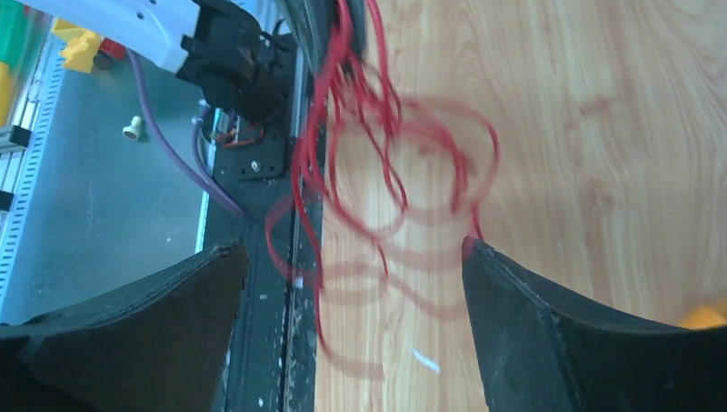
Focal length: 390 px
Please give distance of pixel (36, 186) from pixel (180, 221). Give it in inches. 12.2 inches
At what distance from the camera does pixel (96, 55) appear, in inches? 24.3 inches
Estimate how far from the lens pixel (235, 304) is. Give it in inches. 5.5 inches
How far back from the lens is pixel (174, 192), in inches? 20.2 inches
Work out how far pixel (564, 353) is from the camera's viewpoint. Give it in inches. 2.7 inches
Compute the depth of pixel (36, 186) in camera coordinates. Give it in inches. 24.1 inches
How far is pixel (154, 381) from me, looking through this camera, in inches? 3.4 inches
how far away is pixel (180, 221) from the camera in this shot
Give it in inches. 19.6 inches
